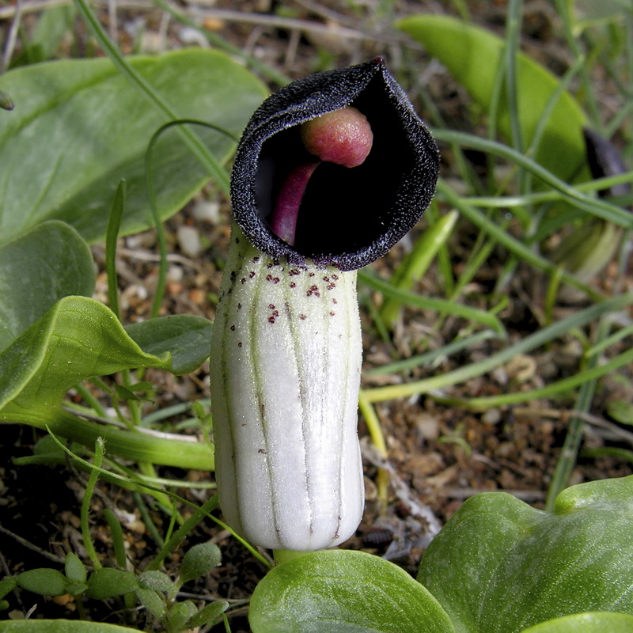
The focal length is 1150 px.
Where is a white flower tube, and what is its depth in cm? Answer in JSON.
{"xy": [305, 297], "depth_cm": 14.1}
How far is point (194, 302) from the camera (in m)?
0.21
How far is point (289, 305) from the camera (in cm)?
14.0
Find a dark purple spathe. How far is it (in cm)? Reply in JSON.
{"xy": [337, 190], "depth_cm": 14.9}
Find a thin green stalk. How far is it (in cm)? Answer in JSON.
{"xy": [154, 206], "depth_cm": 17.9}
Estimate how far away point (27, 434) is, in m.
0.17
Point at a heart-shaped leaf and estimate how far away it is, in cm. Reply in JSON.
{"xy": [175, 339], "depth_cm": 15.6}
